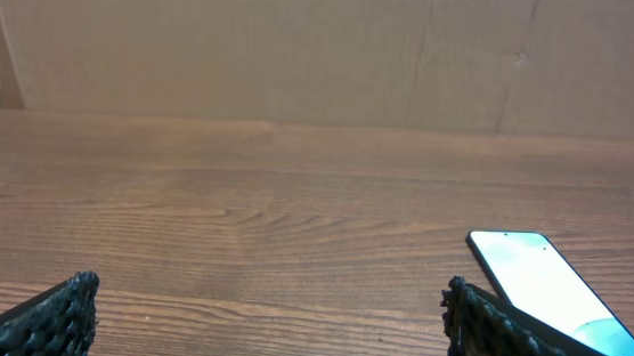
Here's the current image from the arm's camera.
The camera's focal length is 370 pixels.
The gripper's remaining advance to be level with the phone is 17 cm.
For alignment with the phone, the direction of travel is right.
